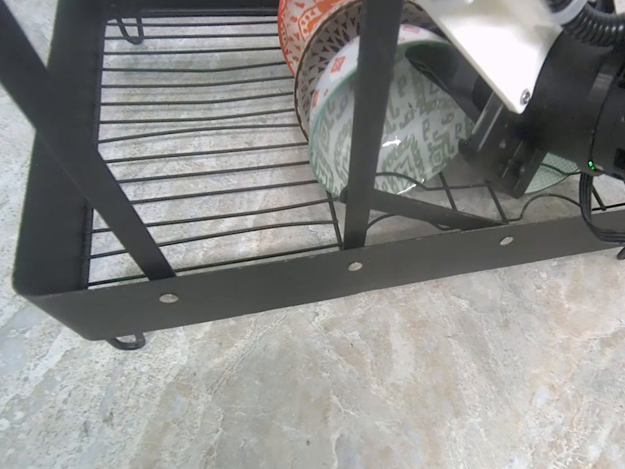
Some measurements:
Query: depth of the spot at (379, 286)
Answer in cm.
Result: 24.8
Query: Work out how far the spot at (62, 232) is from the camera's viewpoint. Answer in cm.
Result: 25.0
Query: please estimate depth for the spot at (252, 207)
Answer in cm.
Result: 31.1
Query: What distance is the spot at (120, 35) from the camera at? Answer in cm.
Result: 41.3
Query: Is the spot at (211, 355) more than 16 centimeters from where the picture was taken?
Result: yes
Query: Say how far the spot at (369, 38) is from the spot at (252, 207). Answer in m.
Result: 0.201
